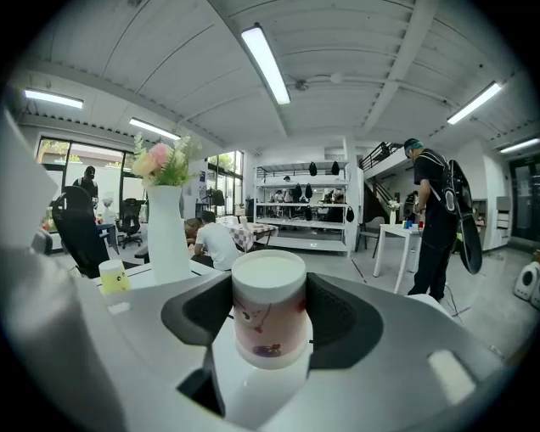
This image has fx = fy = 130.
* **estimated depth of the printed cup seen at (268, 309):** 0.07 m
* **estimated depth of the spot at pixel (302, 223):** 2.47 m
* **which farther the spot at pixel (152, 180) vs the spot at pixel (332, 244):** the spot at pixel (332, 244)
